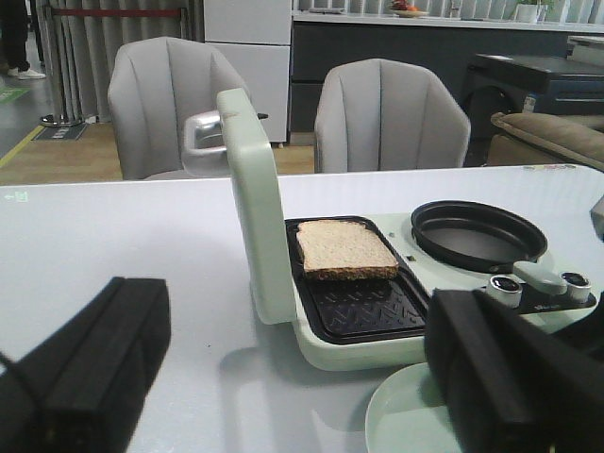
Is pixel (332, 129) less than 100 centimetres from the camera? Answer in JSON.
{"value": false}
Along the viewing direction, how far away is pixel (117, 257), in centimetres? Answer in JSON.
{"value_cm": 64}
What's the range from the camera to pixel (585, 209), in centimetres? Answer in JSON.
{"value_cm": 87}
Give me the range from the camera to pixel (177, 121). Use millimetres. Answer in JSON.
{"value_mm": 1693}
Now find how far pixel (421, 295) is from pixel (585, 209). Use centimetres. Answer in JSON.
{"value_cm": 56}
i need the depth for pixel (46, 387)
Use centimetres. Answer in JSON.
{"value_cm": 7}
